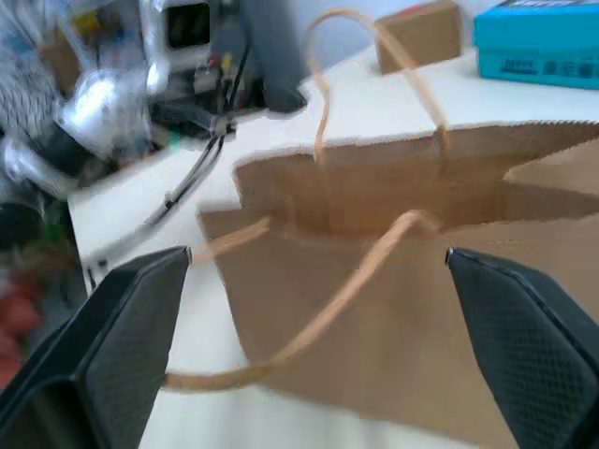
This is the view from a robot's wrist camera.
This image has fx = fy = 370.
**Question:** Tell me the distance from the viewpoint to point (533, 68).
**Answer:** 53 cm

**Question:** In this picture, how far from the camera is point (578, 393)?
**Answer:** 6 cm

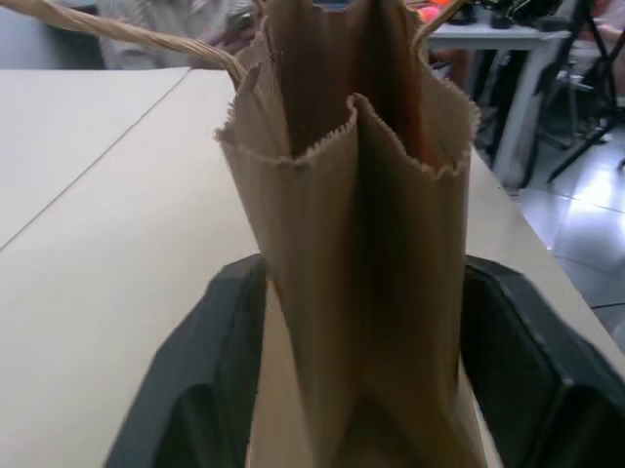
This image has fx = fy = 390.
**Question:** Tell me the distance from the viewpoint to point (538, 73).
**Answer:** 116 cm

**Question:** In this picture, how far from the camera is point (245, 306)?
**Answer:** 7 cm

